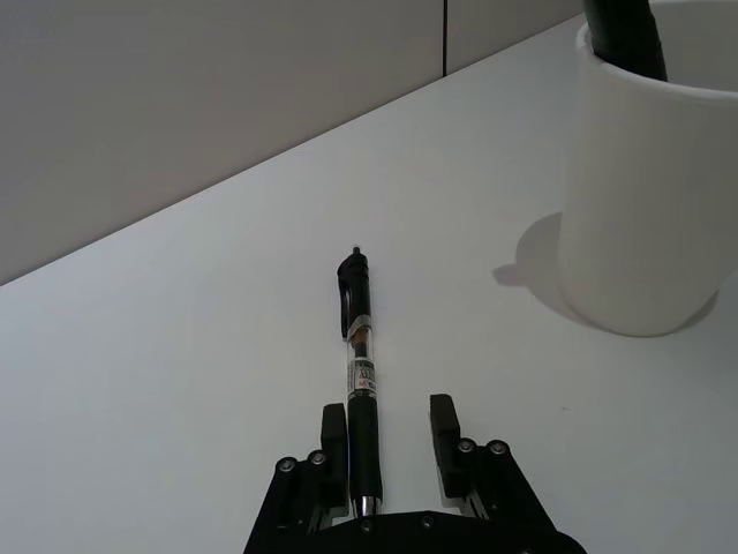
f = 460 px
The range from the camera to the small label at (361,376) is 20.0 cm.
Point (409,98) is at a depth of 38.9 cm.
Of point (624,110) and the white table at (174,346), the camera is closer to point (624,110).
